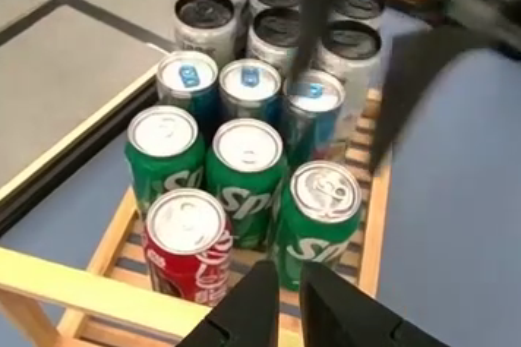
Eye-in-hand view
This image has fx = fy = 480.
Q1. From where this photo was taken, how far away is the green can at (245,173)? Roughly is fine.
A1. Around 36 cm.

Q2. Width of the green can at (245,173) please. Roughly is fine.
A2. My estimate is 6 cm.

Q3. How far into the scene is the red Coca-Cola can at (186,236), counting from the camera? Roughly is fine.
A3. 33 cm from the camera.

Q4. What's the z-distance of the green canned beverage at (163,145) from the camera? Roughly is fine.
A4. Around 37 cm.

